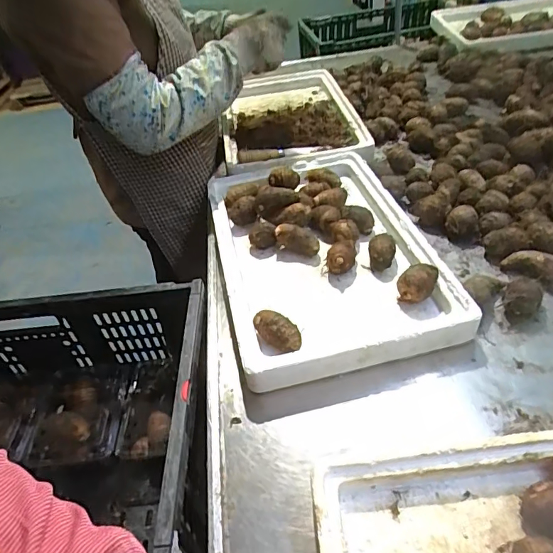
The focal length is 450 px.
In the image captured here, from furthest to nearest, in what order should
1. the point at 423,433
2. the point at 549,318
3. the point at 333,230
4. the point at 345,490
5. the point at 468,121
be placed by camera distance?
the point at 468,121, the point at 333,230, the point at 549,318, the point at 423,433, the point at 345,490

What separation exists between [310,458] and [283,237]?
34.8cm

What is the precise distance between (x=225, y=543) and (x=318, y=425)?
14.9cm

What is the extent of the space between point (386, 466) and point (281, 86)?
3.604 ft

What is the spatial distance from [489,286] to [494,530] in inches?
12.55

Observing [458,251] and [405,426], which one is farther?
[458,251]

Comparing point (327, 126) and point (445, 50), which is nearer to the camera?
point (327, 126)

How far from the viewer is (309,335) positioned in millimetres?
562

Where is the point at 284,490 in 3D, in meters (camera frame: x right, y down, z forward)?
(0.008, 0.220, 0.464)

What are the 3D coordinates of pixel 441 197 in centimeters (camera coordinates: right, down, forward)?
(28.5, -13.7, 77.6)

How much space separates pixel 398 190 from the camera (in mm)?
802

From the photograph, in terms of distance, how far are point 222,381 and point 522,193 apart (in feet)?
1.980

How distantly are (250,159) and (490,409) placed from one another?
62.4cm

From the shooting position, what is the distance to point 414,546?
1.323 ft

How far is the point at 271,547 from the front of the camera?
0.426m

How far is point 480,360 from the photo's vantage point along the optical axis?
21.78 inches

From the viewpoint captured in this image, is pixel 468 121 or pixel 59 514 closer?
pixel 59 514

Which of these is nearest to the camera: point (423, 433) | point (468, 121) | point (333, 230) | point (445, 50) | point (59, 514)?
point (59, 514)

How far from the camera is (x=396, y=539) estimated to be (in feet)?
1.342

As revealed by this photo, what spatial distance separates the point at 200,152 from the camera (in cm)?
95.4

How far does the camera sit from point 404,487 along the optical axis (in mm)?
439

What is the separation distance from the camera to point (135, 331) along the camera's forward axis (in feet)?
2.458

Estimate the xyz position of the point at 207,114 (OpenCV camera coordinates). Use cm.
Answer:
(-12.4, -29.1, 80.6)
